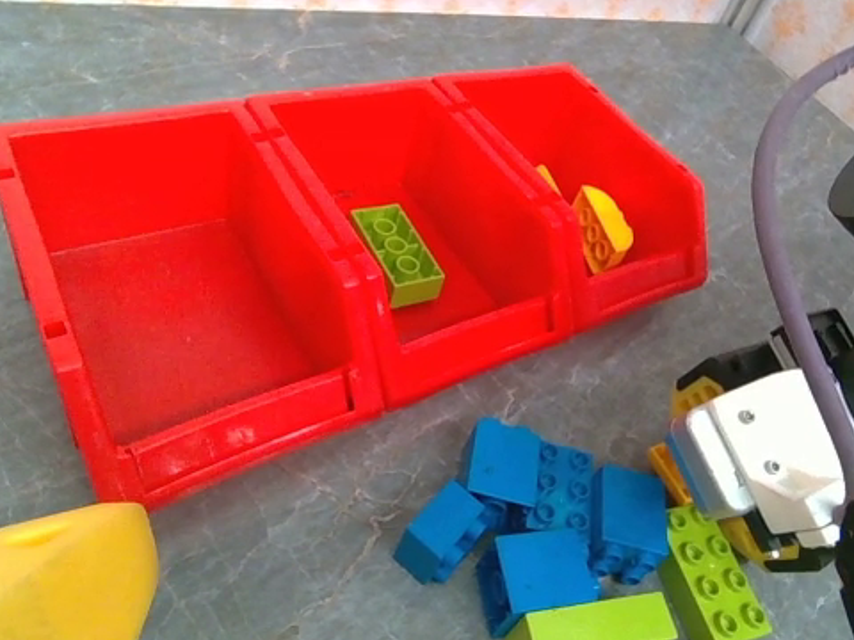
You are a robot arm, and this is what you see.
The left-right offset of the blue brick at (536, 569) with respect to the end effector is 1.9 cm right.
For pointing at the blue brick at (536, 569), the required shift in the wrist image is down.
The Euclidean distance from the gripper fingertips to the lime green brick at (413, 274) is 30.6 cm.
Looking down the gripper's axis, the fingertips are behind the blue brick at (536, 569) by 13.9 cm.
